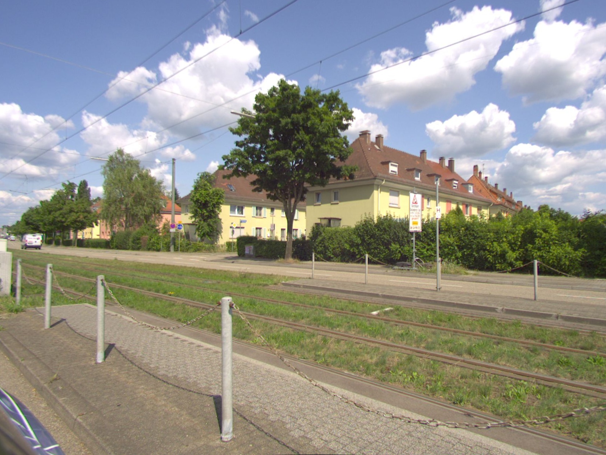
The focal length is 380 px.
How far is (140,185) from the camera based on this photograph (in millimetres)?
61017

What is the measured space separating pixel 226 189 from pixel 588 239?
1606 inches

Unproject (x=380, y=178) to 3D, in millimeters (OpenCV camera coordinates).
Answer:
(6455, -3924, 31009)

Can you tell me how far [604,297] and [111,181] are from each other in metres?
62.1

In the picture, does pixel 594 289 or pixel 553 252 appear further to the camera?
pixel 553 252

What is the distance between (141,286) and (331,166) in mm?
16024

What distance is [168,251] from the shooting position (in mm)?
45785

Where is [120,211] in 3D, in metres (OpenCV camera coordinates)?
(-27.82, -2.34, 59.18)

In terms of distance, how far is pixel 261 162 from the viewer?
1062 inches

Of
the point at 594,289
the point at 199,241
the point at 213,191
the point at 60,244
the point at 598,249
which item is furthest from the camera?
the point at 60,244

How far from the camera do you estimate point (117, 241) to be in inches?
2294

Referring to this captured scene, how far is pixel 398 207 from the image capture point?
33285mm

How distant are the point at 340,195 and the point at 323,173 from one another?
6.95 meters

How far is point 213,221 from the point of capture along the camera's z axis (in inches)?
1753

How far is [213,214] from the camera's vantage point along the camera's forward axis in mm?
44362

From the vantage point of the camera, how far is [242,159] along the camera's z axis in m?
25.6

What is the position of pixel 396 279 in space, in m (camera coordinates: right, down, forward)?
(4.51, 2.41, 17.97)

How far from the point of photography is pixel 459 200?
41.3m

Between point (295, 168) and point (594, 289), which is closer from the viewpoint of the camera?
point (594, 289)

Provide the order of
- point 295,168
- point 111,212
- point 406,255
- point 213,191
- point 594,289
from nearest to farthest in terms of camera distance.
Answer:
point 594,289 → point 406,255 → point 295,168 → point 213,191 → point 111,212

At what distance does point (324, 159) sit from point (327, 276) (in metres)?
7.61

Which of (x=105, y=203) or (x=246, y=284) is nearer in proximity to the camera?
(x=246, y=284)

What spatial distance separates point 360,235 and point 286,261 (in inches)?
212
